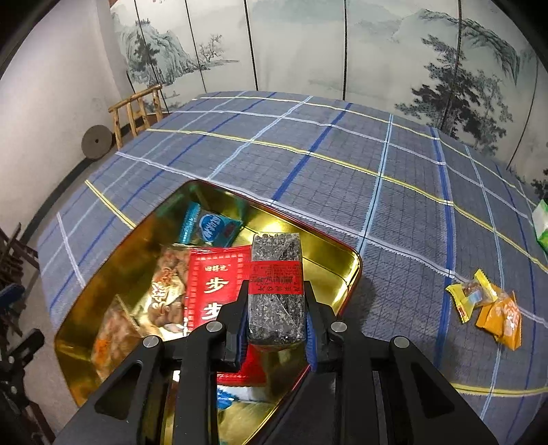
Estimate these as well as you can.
Question: What's the distance from my viewpoint to the red packet at <215, 284>? Roughly is fine. If it isn't there, say "n/a".
Answer: 147 mm

Question: Farther one, pixel <128, 256> or the plaid desk at <342, 164>? If it isn't there, say "n/a".
Answer: the plaid desk at <342, 164>

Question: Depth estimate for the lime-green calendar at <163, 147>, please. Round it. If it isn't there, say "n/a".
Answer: n/a

Question: Does the photo show a tin?
Answer: yes

Question: Tell me: the blue packet at <211, 228> or pixel <360, 301>, which is nearer the camera? If it isn't there, say "n/a".
Answer: pixel <360, 301>

